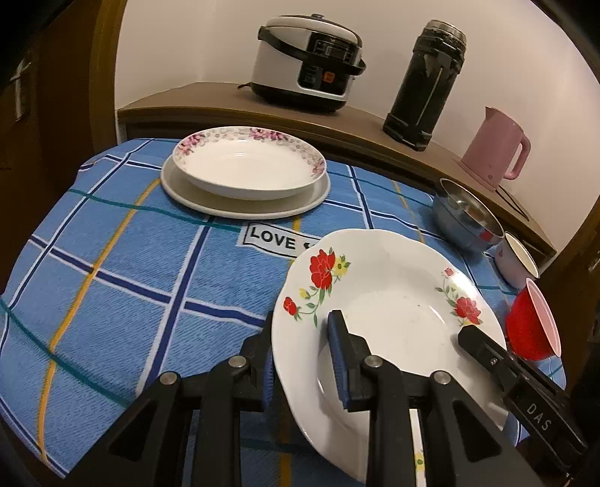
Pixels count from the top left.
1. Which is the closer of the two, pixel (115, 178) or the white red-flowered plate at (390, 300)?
the white red-flowered plate at (390, 300)
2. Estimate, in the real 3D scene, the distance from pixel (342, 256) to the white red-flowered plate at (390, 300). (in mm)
51 millimeters
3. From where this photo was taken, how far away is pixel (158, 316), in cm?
12.3 centimeters
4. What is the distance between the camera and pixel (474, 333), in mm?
127 millimeters
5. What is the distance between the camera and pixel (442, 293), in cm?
16.2 centimeters
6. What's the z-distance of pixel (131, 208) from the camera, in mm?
174 millimeters
